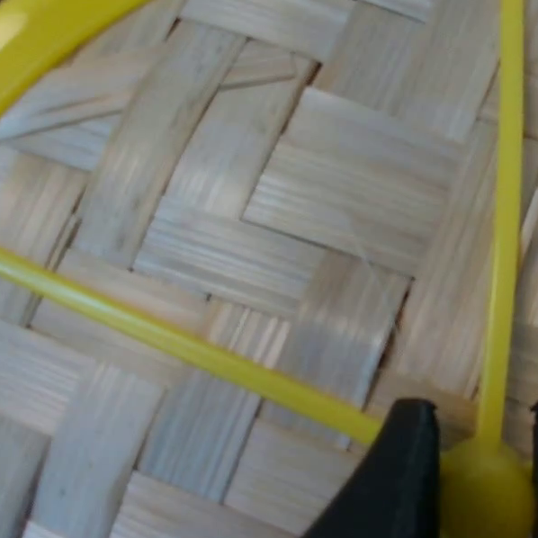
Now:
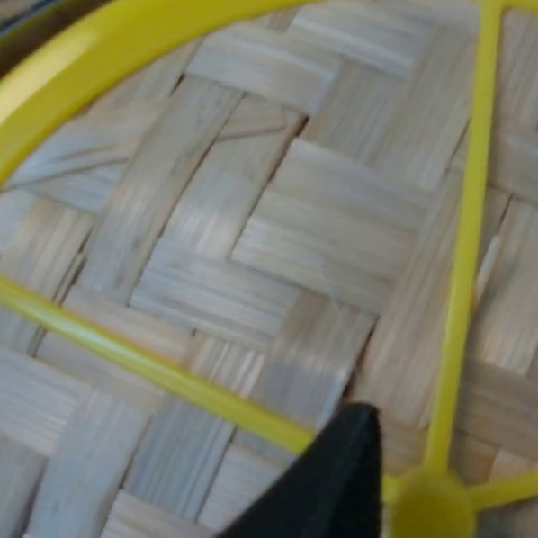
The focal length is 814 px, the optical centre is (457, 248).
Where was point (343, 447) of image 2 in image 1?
on the gripper
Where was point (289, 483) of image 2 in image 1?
on the gripper
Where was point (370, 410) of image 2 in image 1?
on the gripper
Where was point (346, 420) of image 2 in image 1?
on the gripper
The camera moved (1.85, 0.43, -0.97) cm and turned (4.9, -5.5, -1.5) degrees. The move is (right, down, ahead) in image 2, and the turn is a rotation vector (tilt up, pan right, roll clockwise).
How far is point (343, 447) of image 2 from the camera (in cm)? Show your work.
Same point in image 1: it moves with the camera, so can't triangulate
Depth ≈ 9.9 cm
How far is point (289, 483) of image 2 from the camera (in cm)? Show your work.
Same point in image 1: it moves with the camera, so can't triangulate
Depth ≈ 9.1 cm
